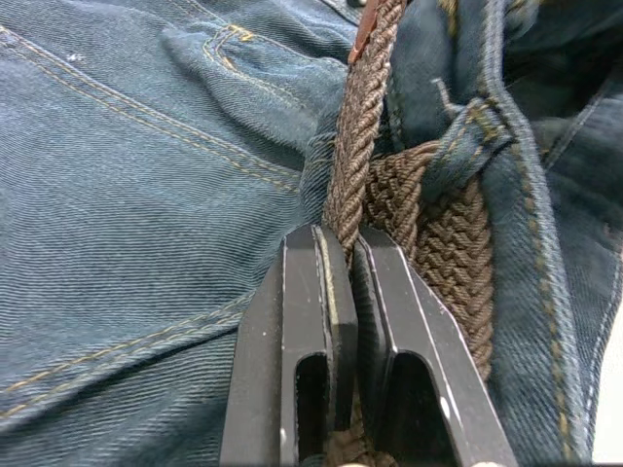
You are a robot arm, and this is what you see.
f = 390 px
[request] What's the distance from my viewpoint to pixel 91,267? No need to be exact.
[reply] Around 12 cm
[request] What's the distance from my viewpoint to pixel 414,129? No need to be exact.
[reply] Around 11 cm
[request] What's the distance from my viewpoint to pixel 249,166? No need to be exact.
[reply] Around 16 cm
